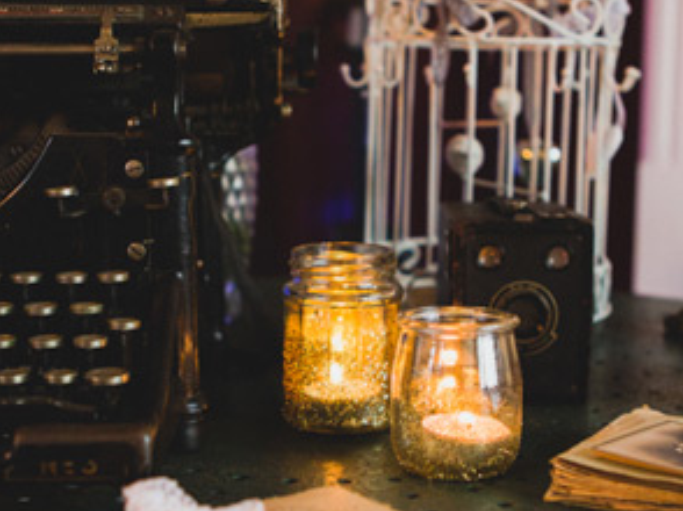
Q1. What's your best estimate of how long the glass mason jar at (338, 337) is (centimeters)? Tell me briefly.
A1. It's about 9.1 cm long.

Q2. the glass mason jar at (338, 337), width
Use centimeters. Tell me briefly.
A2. 5.2 cm wide.

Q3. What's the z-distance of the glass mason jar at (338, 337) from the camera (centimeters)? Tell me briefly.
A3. 74.4 cm, roughly.

